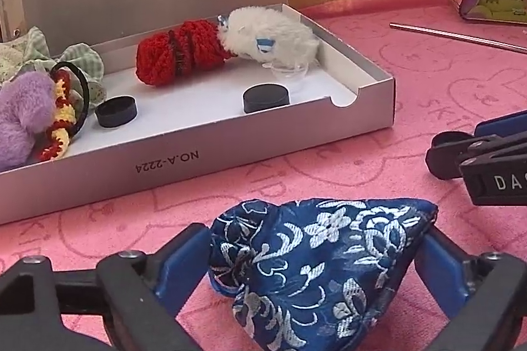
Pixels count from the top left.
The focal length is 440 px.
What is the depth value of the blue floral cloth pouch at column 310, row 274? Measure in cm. 12.7 cm
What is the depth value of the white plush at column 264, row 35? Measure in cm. 34.9 cm
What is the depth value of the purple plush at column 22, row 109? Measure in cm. 25.8 cm
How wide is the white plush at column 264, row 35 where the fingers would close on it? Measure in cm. 4.6 cm
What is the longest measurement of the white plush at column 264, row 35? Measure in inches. 3.4 in
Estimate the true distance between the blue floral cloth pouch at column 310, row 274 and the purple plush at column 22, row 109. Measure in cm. 24.8 cm
